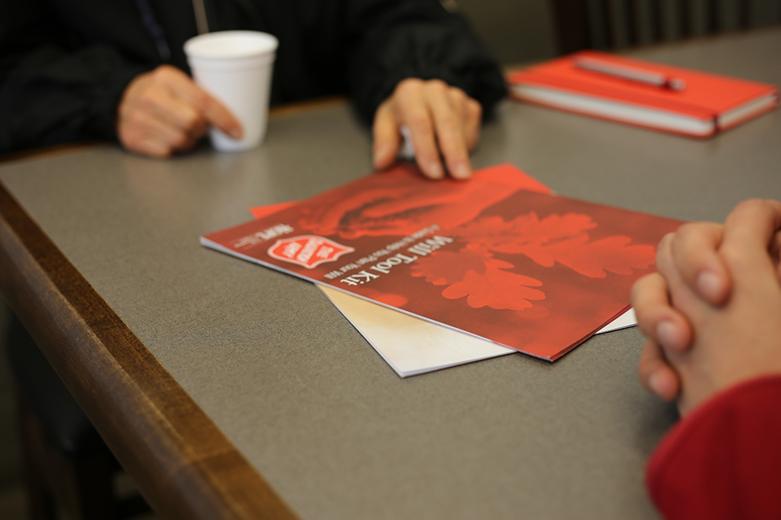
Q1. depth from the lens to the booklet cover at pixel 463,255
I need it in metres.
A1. Somewhere near 0.619m.

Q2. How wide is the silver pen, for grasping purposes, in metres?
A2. The silver pen: about 0.013m.

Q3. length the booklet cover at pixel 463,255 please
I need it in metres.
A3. It's about 0.294m long.

